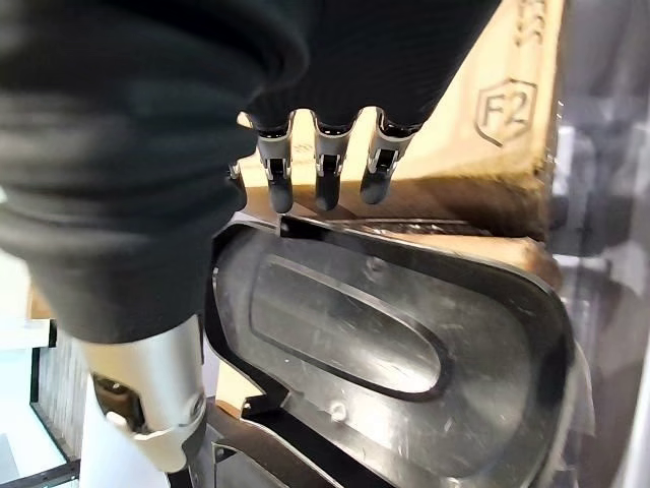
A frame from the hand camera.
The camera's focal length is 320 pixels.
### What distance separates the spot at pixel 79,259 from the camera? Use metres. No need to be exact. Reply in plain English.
The z-distance from the camera to the spot at pixel 79,259 is 0.05 metres.

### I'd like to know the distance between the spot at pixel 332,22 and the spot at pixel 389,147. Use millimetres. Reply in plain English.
Measured point to point, the spot at pixel 332,22 and the spot at pixel 389,147 are 81 millimetres apart.

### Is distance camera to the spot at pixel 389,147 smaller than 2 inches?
no

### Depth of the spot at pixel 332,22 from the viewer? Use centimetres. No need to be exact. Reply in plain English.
Looking through the camera, the spot at pixel 332,22 is about 6 centimetres away.

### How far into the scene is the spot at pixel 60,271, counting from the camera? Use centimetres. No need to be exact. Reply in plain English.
Relative to the camera, the spot at pixel 60,271 sits at a depth of 5 centimetres.

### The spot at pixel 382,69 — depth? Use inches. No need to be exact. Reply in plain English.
The distance between the lens and the spot at pixel 382,69 is 3 inches.

